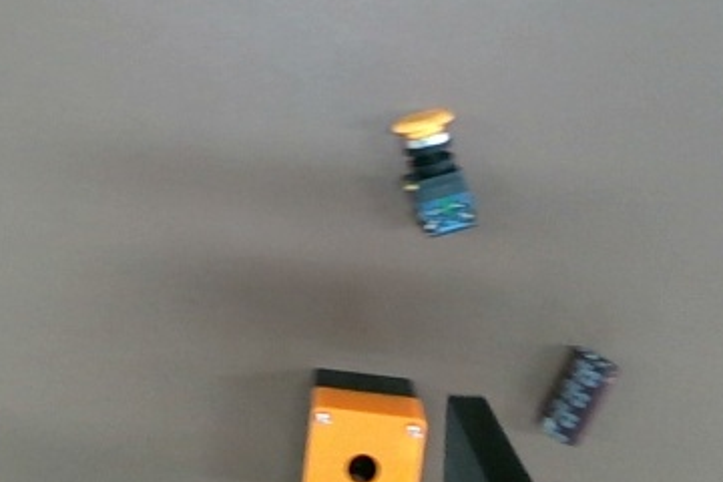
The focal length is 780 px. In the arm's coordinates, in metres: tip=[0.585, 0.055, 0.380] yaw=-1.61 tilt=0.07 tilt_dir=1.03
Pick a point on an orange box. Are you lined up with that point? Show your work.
Orange box: at (366, 424)
Going straight down, the gripper lands at: (289, 172)
Offset right in the image: about 0.049 m
Offset up in the image: about -0.156 m
Image right, in the arm's axes = (cos(yaw), sin(yaw)) = (cos(-1.61), sin(-1.61)) = (-0.039, -0.999)
Image up, in the arm's axes = (-sin(yaw), cos(yaw)) = (0.999, -0.039)
Move = offset right * image right + offset up * image up = 0.049 * (-0.039, -0.999) + (-0.156) * (0.999, -0.039) = (-0.158, -0.043) m
New position = tip + move = (0.585, 0.055) + (-0.158, -0.043) = (0.427, 0.012) m
Distance to move = sqrt((-0.158)^2 + (-0.043)^2) = 0.164 m
Lined up (within 0.02 m)? 0.164 >= 0.02, so no
